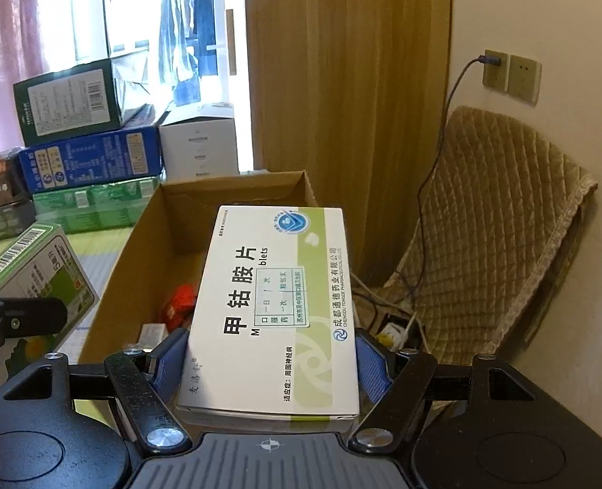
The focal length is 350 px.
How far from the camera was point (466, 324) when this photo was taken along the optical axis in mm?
704

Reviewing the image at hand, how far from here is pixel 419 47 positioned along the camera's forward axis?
0.725 m

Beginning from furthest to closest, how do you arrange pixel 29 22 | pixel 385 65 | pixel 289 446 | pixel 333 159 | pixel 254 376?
1. pixel 29 22
2. pixel 333 159
3. pixel 385 65
4. pixel 254 376
5. pixel 289 446

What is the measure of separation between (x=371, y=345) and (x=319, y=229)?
0.066 metres

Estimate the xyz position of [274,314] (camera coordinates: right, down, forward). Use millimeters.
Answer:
(-10, 26, 133)

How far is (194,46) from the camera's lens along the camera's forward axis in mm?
1779

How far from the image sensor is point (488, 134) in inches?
24.82

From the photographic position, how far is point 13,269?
0.127 meters

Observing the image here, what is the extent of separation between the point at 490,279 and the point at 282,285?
0.627 metres

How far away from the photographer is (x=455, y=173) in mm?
744

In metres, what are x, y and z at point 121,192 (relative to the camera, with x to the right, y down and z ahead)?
(-0.310, -0.091, 0.562)

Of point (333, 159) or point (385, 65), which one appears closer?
point (385, 65)

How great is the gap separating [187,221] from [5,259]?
373mm

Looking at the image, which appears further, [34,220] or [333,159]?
[333,159]

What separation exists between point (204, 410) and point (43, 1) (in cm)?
173.1

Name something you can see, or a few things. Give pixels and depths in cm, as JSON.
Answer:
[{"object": "padded chair", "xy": [495, 224], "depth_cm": 62.7}]

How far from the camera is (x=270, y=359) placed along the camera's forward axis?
120mm

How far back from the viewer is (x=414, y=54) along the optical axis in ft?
2.406
